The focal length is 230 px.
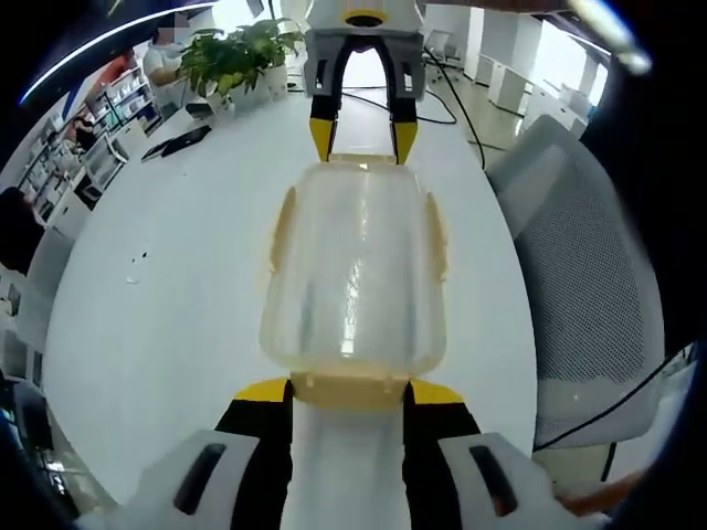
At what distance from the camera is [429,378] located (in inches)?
7.83

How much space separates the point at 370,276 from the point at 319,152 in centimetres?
12.0

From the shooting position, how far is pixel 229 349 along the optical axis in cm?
21.8

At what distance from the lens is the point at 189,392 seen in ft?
0.63

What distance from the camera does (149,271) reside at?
272 millimetres

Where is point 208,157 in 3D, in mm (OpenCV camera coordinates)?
(-316, -258, 404)

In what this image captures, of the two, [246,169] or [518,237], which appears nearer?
[518,237]

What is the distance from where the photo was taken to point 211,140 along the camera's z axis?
44.7cm

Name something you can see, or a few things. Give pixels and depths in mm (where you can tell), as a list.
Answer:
- round white table (166, 287): 257 mm
- side latches (283, 226)
- clear plastic container (354, 265)
- potted plant (238, 50)
- grey mesh chair (586, 265)

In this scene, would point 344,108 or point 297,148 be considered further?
point 344,108

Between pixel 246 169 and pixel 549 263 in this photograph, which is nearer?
pixel 549 263

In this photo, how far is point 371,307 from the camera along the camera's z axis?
0.617 feet

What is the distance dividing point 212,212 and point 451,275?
0.35 meters

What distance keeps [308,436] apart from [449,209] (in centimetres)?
31.9

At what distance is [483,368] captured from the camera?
0.20 meters

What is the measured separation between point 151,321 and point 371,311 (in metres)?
0.30

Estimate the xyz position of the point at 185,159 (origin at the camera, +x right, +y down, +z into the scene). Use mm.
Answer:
(-409, -282, 422)

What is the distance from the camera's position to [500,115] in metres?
2.14
